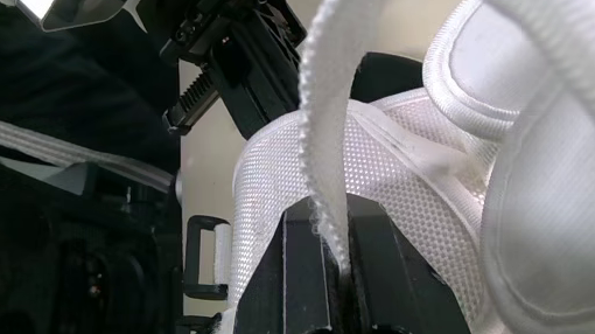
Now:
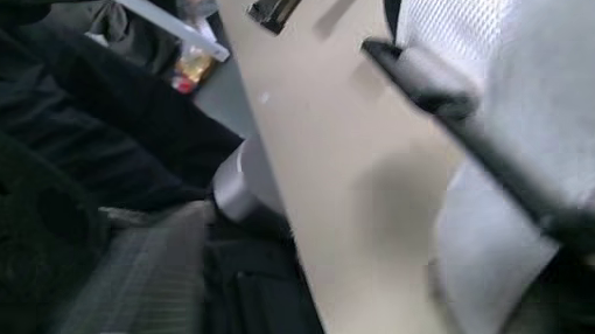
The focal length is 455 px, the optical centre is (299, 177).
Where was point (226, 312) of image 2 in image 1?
[154, 302]
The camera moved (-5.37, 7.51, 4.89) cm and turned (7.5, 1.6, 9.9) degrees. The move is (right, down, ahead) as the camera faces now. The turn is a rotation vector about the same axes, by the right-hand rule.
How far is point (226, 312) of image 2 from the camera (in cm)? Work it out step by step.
Match in image 1: (154, 302)
Lens distortion: small
Without the rotation = (154, 302) rotated by (-7.5, -1.6, -9.9) degrees = (163, 396)
Disparity in y = 396 - 312 = 84 px
Pixels from centre = 396 - 177 = 219 px
Depth = (focal length · move down - pixels from centre · move ahead) / disparity = (455 · 7.51 - 219 · 4.89) / 84 = (3417.05 - 1070.91) / 84 = 2346.14 / 84 = 27.9 cm
